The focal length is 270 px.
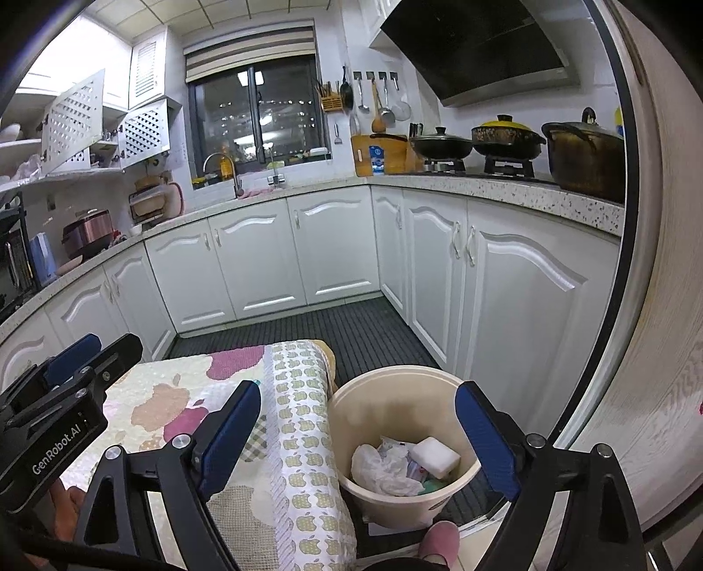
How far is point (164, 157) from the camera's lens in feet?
4.759

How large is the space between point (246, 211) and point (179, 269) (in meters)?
0.550

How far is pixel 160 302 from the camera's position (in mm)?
1398

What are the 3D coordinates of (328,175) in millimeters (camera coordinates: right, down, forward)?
(-187, -1017, 1833)

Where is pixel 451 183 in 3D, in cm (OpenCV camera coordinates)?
(25.8, -34.1, 62.7)

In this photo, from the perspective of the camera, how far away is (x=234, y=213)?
1.325m

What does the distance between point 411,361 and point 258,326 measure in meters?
0.970

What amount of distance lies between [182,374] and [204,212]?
1184mm

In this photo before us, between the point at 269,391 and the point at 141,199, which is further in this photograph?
the point at 141,199

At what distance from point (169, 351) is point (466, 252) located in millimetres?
1722

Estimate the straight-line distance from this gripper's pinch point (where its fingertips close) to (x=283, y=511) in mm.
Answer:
203

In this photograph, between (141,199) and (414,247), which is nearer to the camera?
(414,247)

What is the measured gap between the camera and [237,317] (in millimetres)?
1609

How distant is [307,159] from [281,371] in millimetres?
1875

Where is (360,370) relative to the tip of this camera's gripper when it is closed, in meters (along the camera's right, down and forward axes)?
(0.030, 0.220, 1.050)

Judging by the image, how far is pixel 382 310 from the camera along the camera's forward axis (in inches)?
63.36

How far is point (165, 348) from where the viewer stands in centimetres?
135.9

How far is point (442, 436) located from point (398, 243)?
0.924 meters

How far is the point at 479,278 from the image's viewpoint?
66.4 centimetres

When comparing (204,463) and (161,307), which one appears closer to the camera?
(204,463)

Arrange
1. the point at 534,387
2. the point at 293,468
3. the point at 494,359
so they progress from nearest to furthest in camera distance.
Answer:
the point at 293,468, the point at 534,387, the point at 494,359

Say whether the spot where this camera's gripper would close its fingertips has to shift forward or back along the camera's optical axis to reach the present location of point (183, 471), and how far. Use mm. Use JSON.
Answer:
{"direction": "back", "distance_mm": 73}

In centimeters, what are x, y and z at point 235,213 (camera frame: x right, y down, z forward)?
(-65.0, -54.5, 132.6)

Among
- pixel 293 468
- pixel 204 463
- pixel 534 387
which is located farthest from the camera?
pixel 534 387

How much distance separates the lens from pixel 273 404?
0.358 metres

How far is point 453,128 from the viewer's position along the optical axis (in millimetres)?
1295

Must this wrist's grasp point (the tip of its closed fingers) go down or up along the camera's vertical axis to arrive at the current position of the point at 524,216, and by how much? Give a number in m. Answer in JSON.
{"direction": "up", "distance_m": 0.227}
